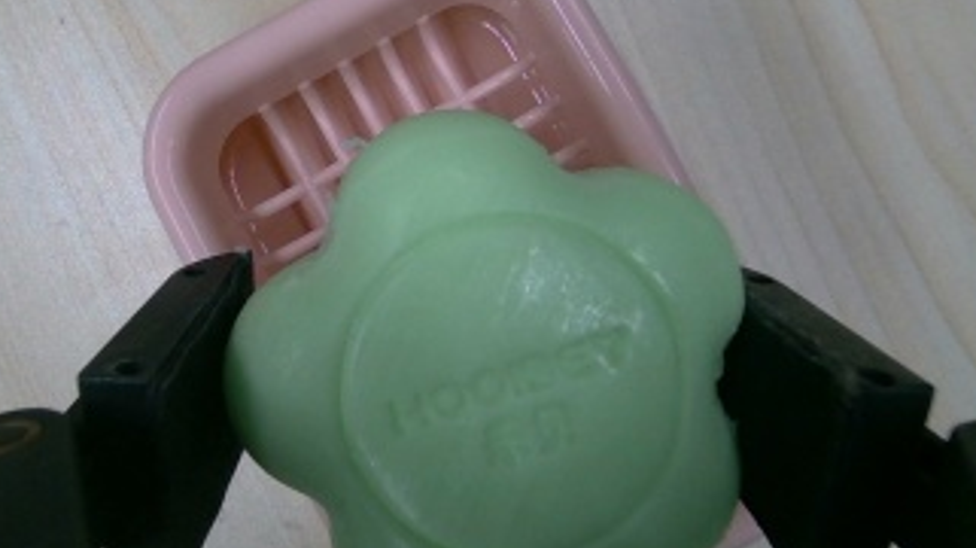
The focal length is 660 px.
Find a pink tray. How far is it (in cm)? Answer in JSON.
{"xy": [457, 28], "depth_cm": 13.6}
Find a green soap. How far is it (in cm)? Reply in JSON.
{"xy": [475, 360], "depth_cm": 6.9}
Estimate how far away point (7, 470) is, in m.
0.059
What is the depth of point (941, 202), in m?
0.144
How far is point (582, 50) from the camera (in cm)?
11.4
